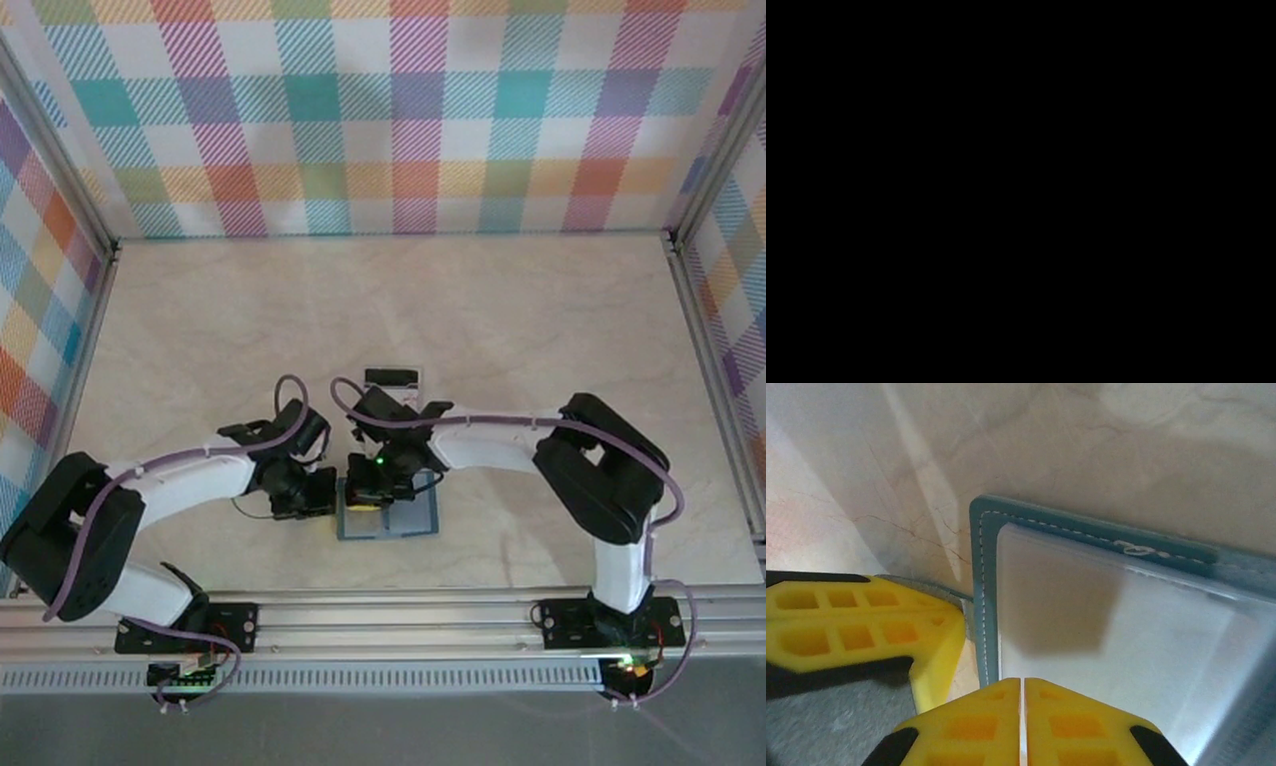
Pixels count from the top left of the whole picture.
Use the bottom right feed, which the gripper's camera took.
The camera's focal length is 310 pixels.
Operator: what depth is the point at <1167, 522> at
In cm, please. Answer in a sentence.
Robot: Measured from the camera, the point at <1167, 522> is 6.4 cm away.
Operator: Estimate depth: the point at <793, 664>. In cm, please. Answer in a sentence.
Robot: The point at <793, 664> lies at roughly 6.9 cm from the camera.
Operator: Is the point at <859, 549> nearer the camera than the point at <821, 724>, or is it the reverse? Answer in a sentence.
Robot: Of the point at <859, 549> and the point at <821, 724>, the camera is closer to the point at <821, 724>.
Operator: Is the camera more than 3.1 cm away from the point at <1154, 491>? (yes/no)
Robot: yes
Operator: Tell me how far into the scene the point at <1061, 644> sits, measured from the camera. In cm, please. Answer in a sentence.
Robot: From the viewpoint of this photo, the point at <1061, 644> is 8.8 cm away.
